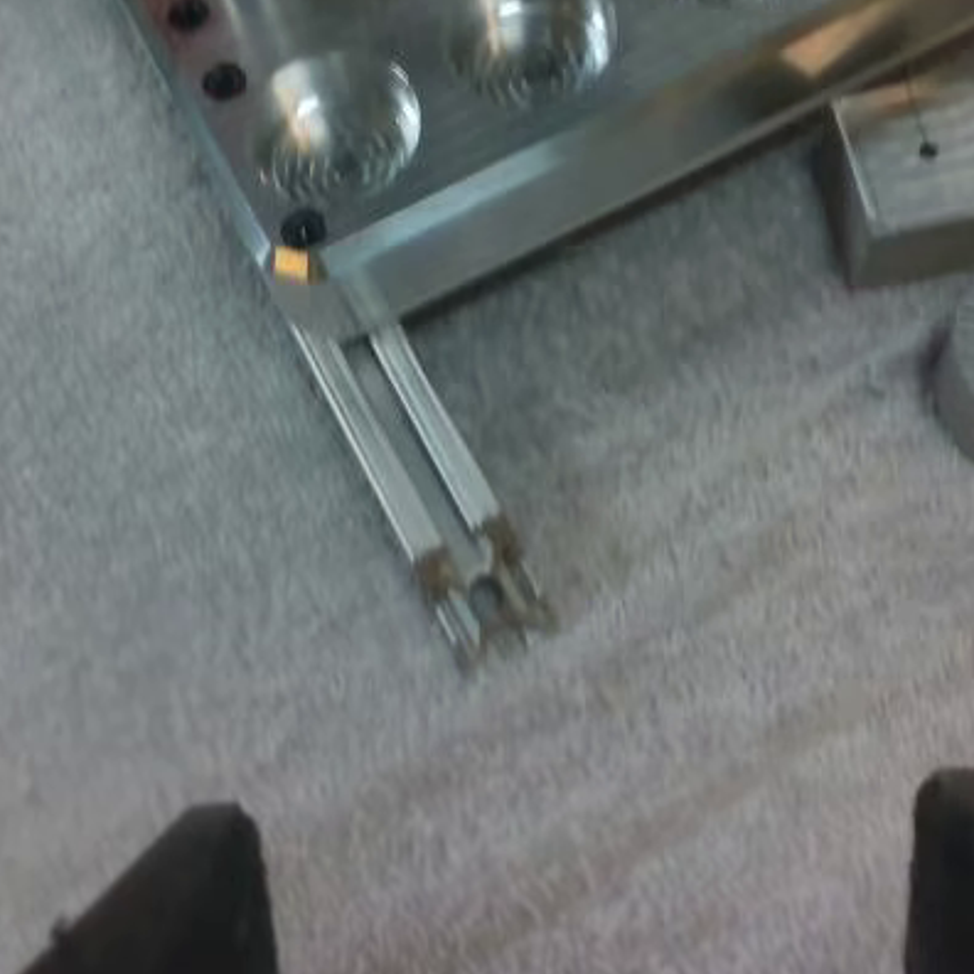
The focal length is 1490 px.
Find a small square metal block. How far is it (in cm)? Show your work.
Location: (918, 170)
Opposite edges: (902, 86), (944, 274)
Span in the image = √((944 − 902)² + (274 − 86)²) = 193 px
Physical span ≈ 4.8 cm
Depth = focal length × physical span ÷ span in the image = 1490 × 4.8 ÷ 193 = 37.1 cm
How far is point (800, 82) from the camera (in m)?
0.369
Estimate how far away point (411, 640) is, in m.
0.359
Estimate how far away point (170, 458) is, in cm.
38.3
